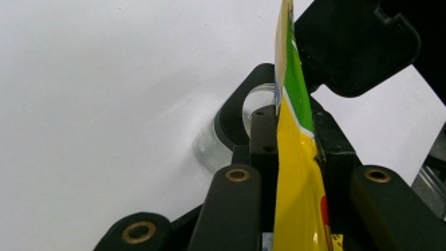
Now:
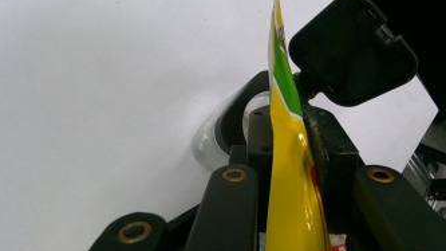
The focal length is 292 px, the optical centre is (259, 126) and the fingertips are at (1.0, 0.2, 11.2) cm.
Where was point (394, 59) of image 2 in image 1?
[395, 40]
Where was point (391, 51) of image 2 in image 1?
[391, 31]
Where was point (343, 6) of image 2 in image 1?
out of view
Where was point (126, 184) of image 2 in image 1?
[126, 185]
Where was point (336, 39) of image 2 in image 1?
[335, 24]
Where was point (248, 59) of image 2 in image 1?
[248, 62]
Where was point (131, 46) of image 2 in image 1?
[132, 50]
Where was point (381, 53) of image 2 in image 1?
[380, 34]
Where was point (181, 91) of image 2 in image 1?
[182, 93]
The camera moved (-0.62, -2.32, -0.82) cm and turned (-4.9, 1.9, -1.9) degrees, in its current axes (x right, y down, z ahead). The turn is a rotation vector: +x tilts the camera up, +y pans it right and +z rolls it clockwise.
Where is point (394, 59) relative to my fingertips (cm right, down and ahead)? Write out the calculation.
Same point in image 1: (395, 40)
Lens distortion: small
Corrected for the turn = (395, 40) rotated by (4.9, -1.9, 1.9) degrees = (390, 18)
Shift in y = 18 − 59 = -41 px
Pixels from centre = 18 − 126 = -108 px
Depth = (focal length × move down − pixels from centre × move ahead) ÷ shift = (292 × (-2.32) − (-108) × (-0.82)) ÷ (-41) = (-677.44 − 88.56) ÷ (-41) = -766 ÷ (-41) = 18.7 cm
Right of the camera = (x − centre x) × depth ÷ focal length = (394 − 259) × 18.7 ÷ 292 = 8.6 cm
Down from the camera = (y − centre y) × depth ÷ focal length = (59 − 126) × 18.7 ÷ 292 = -4.3 cm
Offset = (right, down, depth) − fingertips = (8.6, -4.3, 18.7) − (1.0, 0.2, 11.2) = (7.6, -4.5, 7.5) cm
Is that point where the fingertips would close? no
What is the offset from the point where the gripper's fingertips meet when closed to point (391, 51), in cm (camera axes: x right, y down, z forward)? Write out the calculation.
Same point in image 1: (391, 31)
Lens distortion: small
Corrected for the turn = (391, 31) rotated by (4.9, -1.9, 1.9) degrees = (387, 9)
Shift in y = 9 − 51 = -42 px
Pixels from centre = 9 − 126 = -117 px
Depth = (focal length × move down − pixels from centre × move ahead) ÷ shift = (292 × (-2.32) − (-117) × (-0.82)) ÷ (-42) = (-677.44 − 95.94) ÷ (-42) = -773.38 ÷ (-42) = 18.4 cm
Right of the camera = (x − centre x) × depth ÷ focal length = (391 − 259) × 18.4 ÷ 292 = 8.3 cm
Down from the camera = (y − centre y) × depth ÷ focal length = (51 − 126) × 18.4 ÷ 292 = -4.7 cm
Offset = (right, down, depth) − fingertips = (8.3, -4.7, 18.4) − (1.0, 0.2, 11.2) = (7.3, -4.9, 7.2) cm
Is that point where the fingertips would close? no
